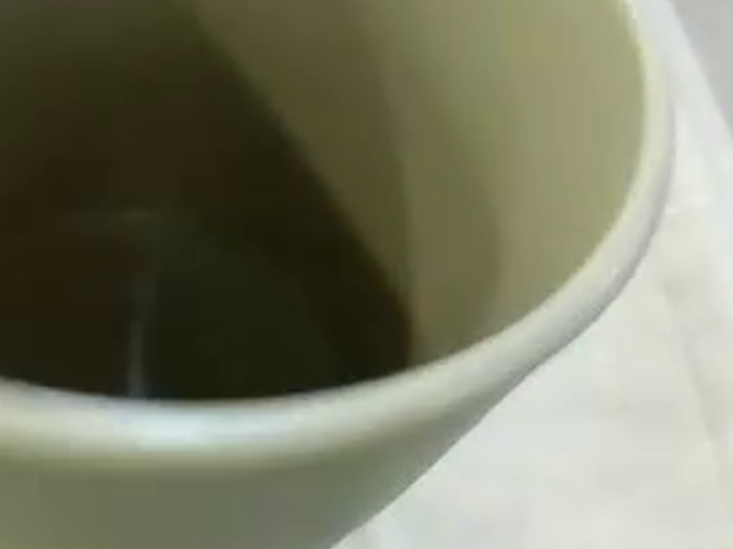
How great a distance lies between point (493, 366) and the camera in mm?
61

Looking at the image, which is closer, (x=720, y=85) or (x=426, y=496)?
(x=426, y=496)

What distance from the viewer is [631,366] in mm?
262

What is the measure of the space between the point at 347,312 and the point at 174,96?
3.9 cm

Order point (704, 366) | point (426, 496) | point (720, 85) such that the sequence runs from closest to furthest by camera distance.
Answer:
point (426, 496) → point (704, 366) → point (720, 85)

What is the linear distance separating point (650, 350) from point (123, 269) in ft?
0.558

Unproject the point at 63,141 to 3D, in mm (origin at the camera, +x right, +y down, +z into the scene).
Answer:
(-40, -18, 126)

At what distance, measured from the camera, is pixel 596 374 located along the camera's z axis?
25.9 cm

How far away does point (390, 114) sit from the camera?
121 mm

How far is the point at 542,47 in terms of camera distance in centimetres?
9.9

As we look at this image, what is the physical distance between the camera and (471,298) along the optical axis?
11.3 cm

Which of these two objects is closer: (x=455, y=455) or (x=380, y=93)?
(x=380, y=93)

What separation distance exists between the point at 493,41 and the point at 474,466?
150mm

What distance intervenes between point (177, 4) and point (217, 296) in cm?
4.6

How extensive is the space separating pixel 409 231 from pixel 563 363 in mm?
146

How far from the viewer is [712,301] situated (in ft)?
0.901

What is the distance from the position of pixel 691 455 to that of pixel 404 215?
0.160 m

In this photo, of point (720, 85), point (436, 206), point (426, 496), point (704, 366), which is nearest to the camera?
point (436, 206)

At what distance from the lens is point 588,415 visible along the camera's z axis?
25.2 centimetres

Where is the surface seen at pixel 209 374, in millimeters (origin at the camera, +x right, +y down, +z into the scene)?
(-24, 15, 148)

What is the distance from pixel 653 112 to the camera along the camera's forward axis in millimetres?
81

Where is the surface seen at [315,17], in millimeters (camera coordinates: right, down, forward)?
(-6, -32, 119)

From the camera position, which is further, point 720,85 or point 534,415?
point 720,85
